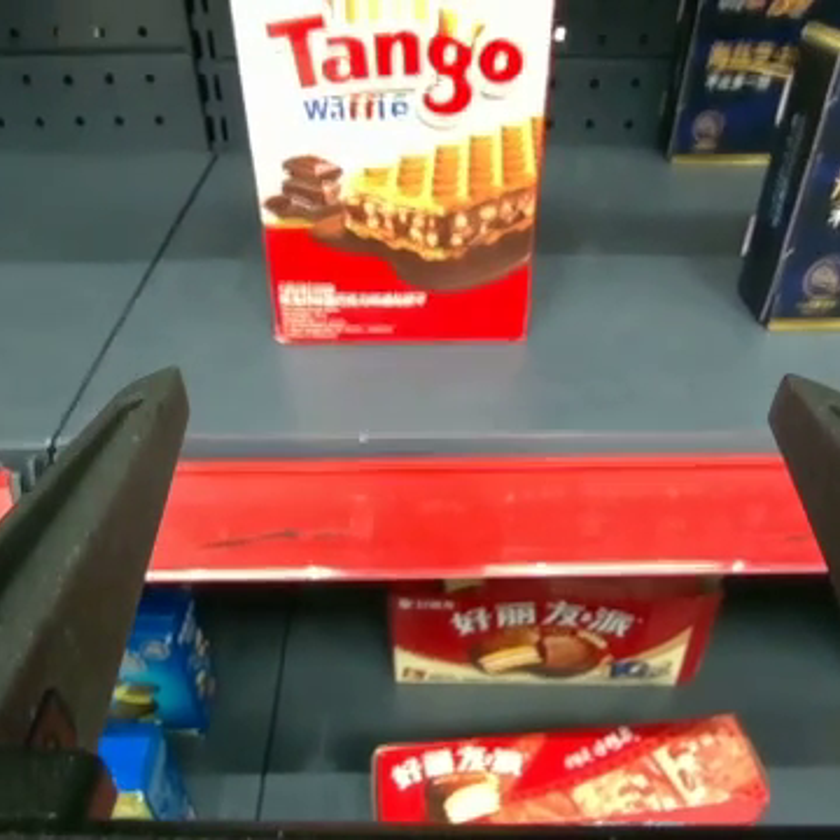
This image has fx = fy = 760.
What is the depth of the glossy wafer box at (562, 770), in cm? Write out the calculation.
Physical span ≈ 23.5 cm
Endpoints: (374, 770), (761, 770)
Span in the image = 761 - 374 = 387 px
Distance from the camera = focal length × physical span / span in the image = 760 × 23.5 / 387 = 46.1 cm
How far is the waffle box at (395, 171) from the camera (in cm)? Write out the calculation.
Physical span ≈ 9.4 cm
Endpoints: (255, 171), (537, 171)
Span in the image = 537 - 255 = 282 px
Distance from the camera = focal length × physical span / span in the image = 760 × 9.4 / 282 = 25.3 cm
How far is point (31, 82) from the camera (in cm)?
48.4
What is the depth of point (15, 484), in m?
0.247
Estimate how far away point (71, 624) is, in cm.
8.1
